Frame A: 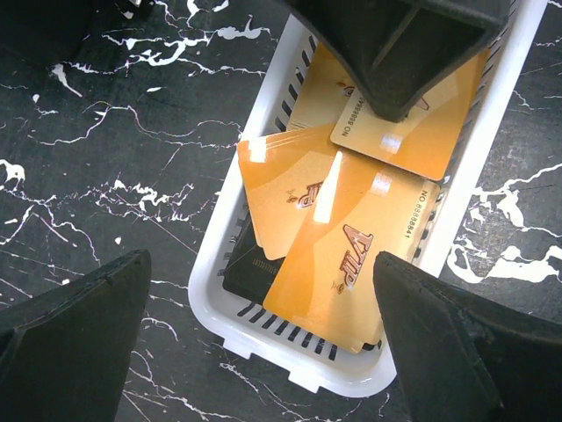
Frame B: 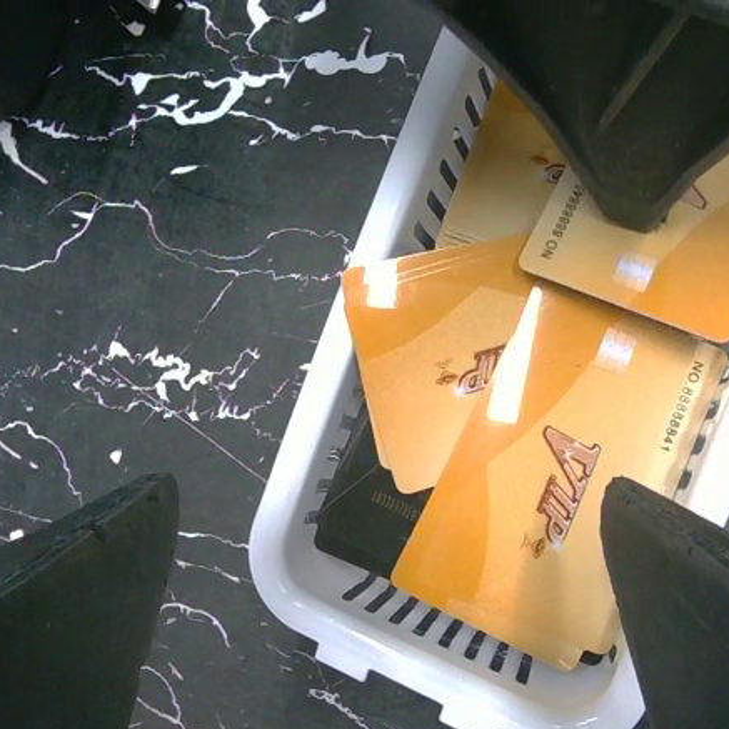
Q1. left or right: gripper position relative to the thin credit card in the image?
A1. Left

